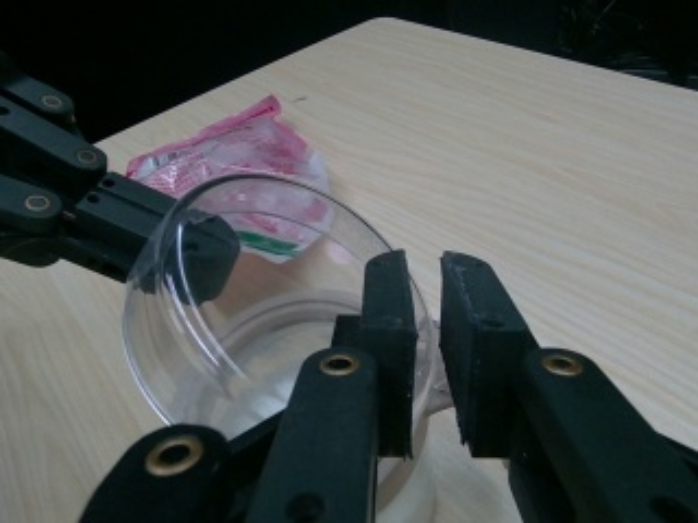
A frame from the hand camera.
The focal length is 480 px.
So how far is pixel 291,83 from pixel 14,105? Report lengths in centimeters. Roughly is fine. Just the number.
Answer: 42
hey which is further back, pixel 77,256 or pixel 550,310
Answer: pixel 550,310
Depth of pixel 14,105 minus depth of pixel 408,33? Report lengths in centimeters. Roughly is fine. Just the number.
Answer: -45
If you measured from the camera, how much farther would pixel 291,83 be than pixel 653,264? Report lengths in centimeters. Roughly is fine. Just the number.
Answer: 26
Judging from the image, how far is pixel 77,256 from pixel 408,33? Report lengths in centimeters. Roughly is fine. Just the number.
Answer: 55
